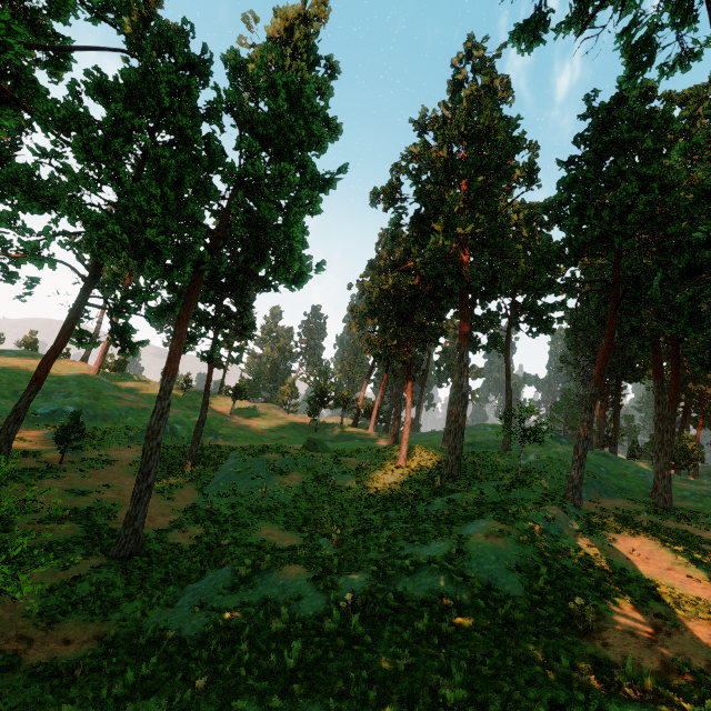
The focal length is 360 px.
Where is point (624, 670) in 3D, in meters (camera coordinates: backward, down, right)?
(-7.53, 6.67, 5.71)

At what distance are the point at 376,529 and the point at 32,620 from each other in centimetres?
1232

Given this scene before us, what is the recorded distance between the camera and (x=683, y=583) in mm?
12336

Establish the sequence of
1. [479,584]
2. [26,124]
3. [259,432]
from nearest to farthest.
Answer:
[479,584], [26,124], [259,432]

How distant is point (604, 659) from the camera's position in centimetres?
784

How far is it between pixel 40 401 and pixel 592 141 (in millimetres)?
51444

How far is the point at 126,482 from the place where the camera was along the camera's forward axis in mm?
23406

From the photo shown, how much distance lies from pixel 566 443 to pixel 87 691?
172ft

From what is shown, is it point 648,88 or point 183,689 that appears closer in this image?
point 183,689

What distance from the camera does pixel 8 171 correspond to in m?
12.5

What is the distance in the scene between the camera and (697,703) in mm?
6121

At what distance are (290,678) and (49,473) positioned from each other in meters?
22.5

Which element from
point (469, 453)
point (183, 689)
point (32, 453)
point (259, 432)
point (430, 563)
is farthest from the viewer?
point (259, 432)

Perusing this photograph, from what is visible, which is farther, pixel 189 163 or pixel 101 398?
pixel 101 398

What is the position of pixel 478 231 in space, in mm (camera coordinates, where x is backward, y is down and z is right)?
(-28297, -9860, 9771)

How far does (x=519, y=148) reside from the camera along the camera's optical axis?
2766 centimetres

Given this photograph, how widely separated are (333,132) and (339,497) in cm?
2325

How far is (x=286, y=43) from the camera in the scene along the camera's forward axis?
814 inches

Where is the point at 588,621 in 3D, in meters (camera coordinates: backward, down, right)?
(-9.48, 7.09, 6.20)

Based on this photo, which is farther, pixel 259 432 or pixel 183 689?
pixel 259 432

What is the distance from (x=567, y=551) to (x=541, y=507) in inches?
181

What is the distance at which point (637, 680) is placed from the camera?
271 inches

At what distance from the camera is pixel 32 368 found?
40188mm
